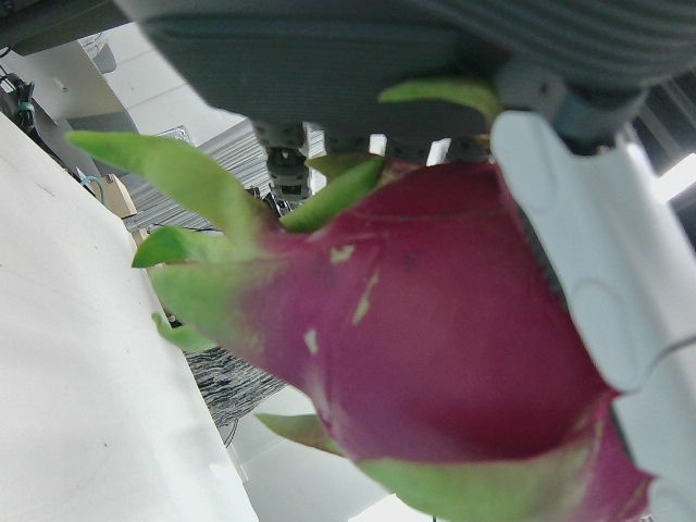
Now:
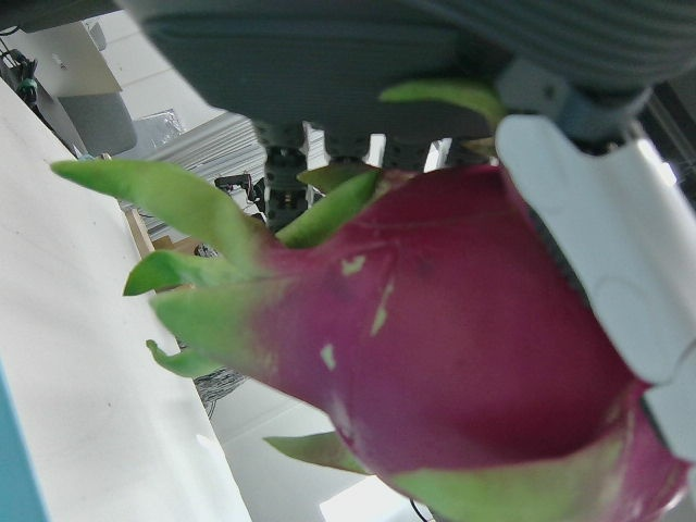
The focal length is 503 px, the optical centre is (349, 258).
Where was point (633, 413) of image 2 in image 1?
moved
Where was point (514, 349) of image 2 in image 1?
moved
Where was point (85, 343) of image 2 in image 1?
[79, 378]
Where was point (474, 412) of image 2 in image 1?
moved
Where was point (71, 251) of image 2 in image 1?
[66, 280]
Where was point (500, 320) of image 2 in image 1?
moved
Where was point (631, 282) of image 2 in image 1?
moved
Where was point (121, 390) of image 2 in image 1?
[121, 427]
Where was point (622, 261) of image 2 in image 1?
moved
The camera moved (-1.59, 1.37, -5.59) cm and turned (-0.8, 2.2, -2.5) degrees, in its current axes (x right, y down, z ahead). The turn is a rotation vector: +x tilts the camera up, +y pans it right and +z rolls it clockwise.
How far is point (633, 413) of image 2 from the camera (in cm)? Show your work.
Match in image 1: it moved, so can't triangulate
Depth ≈ 8.2 cm
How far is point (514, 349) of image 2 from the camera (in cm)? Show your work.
Match in image 1: it moved, so can't triangulate
Depth ≈ 8.6 cm
